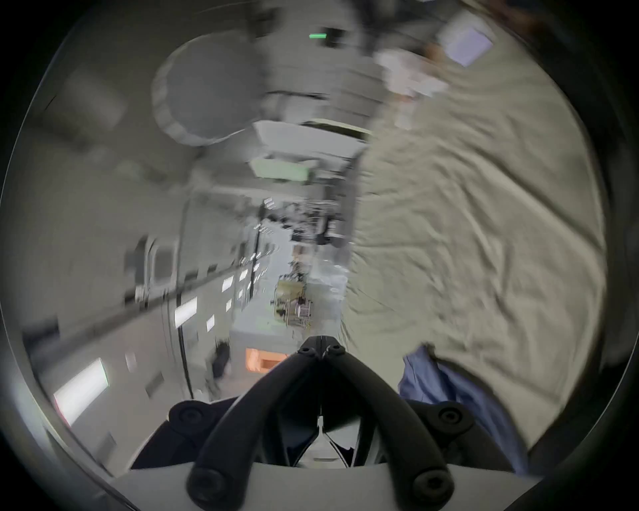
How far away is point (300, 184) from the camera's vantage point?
5.741 m

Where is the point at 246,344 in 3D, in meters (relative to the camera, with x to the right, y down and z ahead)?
(-2.930, 3.561, 6.684)

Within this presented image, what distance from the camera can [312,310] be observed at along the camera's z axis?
5.692m

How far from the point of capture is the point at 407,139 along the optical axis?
571 millimetres

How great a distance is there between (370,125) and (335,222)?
8.778ft

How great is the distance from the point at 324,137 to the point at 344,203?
1.328m

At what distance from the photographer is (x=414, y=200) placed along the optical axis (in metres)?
0.528

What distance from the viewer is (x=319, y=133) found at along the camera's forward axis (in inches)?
103.59

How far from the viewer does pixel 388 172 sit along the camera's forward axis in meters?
0.727

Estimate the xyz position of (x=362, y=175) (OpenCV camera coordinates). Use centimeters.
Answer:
(26.0, -49.4, 107.4)

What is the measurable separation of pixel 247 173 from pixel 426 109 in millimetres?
6352

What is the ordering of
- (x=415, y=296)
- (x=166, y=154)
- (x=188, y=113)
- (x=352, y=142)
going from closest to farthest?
1. (x=415, y=296)
2. (x=188, y=113)
3. (x=352, y=142)
4. (x=166, y=154)

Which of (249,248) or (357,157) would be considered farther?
(249,248)

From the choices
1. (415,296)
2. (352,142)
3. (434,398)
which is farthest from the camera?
(352,142)

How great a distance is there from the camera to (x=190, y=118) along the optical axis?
0.813 meters

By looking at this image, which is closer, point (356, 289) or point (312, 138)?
point (356, 289)

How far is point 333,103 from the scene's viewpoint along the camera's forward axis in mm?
928

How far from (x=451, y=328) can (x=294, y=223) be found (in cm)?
422.6

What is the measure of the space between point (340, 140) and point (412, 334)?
10.340ft

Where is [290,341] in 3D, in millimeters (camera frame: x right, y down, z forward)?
(-1128, 3310, 6789)

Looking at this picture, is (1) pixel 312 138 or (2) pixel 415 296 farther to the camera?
(1) pixel 312 138

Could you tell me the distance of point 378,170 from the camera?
2.695 feet

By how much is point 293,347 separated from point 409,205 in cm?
738.6
